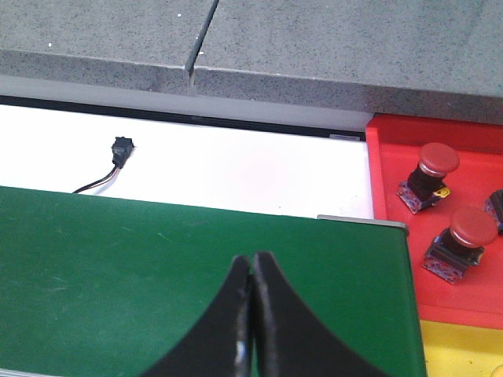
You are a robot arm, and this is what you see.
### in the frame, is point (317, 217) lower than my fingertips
No.

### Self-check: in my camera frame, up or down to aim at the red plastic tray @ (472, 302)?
I'd say down.

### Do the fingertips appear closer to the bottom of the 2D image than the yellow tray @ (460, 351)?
No.

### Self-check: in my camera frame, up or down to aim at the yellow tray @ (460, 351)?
I'd say down.

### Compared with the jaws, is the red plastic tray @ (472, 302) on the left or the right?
Right!

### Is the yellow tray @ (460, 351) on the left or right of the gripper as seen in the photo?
Easy: right.

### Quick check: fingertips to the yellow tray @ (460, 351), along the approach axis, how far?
Still 165 mm.

